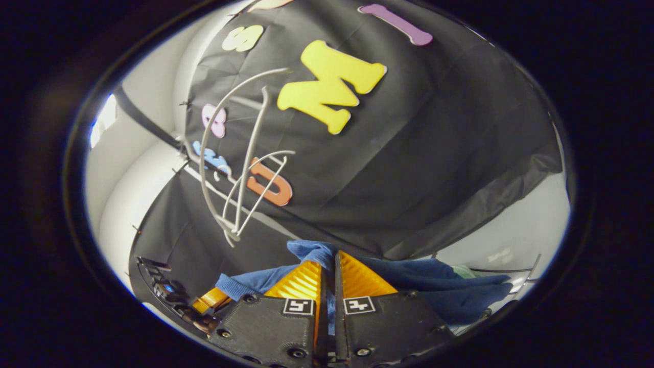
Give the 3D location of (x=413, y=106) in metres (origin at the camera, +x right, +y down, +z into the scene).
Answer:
(0.296, -0.320, 0.444)

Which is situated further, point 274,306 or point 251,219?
point 251,219

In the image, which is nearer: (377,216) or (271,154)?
(271,154)

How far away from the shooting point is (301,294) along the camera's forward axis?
7.6 centimetres

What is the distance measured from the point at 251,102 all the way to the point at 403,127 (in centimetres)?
62.0

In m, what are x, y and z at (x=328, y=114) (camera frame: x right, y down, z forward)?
(0.002, -0.302, 0.535)

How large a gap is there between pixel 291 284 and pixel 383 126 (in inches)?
23.13

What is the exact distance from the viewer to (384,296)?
6.4cm

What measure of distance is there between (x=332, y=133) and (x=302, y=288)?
58.7 centimetres

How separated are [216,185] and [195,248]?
754 millimetres

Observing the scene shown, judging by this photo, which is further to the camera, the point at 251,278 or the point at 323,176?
the point at 323,176

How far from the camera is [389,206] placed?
29.84 inches

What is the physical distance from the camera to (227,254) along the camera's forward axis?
0.98 meters

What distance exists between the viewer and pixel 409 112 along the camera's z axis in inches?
18.23

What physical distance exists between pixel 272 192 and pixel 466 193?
1047mm

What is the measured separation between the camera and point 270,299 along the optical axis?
62 mm

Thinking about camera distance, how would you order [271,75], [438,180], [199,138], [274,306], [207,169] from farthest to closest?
[207,169] > [199,138] > [438,180] > [271,75] > [274,306]

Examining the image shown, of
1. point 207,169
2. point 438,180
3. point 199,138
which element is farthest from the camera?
point 207,169

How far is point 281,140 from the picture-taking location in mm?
639

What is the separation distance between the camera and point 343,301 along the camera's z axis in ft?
0.22

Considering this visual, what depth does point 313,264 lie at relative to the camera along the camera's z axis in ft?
0.38

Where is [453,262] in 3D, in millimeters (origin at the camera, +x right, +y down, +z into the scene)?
(759, 509, 666)

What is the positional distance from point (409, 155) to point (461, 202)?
0.47 metres
